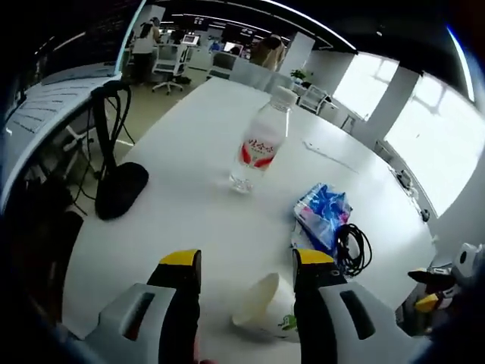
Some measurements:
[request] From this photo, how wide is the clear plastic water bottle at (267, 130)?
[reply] 0.047 m
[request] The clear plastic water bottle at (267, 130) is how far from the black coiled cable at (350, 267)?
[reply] 0.276 m
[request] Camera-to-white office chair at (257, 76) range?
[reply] 0.922 m
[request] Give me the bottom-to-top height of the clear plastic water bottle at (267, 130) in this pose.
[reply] 0.167 m
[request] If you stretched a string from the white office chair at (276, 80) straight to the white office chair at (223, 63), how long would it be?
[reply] 1.646 m
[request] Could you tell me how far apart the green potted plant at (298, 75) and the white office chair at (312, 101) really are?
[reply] 0.724 m
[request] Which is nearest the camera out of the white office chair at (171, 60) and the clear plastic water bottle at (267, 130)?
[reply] The clear plastic water bottle
